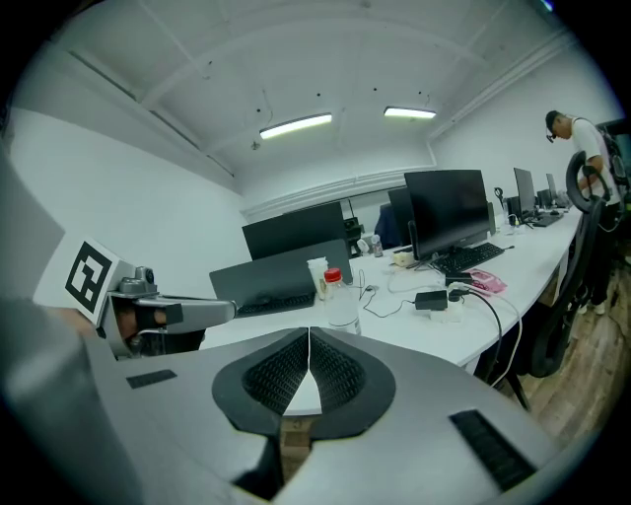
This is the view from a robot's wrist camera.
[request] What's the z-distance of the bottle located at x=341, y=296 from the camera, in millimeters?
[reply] Depth: 268 mm.
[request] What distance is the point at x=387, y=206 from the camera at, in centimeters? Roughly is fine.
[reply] Estimated at 134 cm.
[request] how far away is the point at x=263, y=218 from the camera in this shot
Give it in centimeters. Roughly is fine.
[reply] Close to 334 cm.
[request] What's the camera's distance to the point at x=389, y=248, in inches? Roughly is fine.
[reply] It's about 53 in away.
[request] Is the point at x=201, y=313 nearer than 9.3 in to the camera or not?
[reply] yep
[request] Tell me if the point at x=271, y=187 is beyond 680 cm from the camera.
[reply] nope
